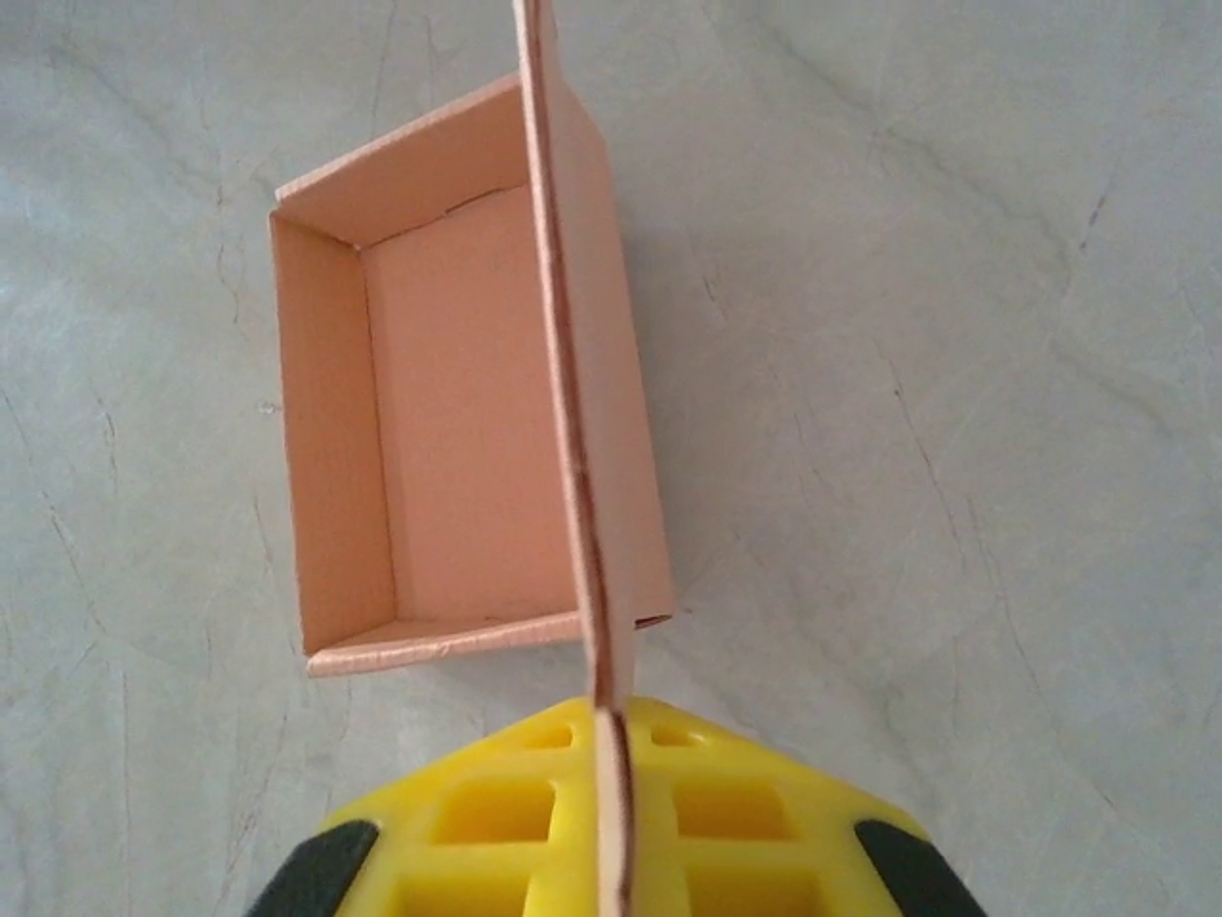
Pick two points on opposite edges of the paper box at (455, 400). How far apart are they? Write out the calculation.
Actual size ≈ 15.3 cm
Edge pixels: (414, 122), (492, 647)
Size in the image = sqrt((492 - 414)^2 + (647 - 122)^2) = 531 px
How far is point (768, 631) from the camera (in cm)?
22.6
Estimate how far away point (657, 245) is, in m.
0.25
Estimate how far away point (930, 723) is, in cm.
21.2
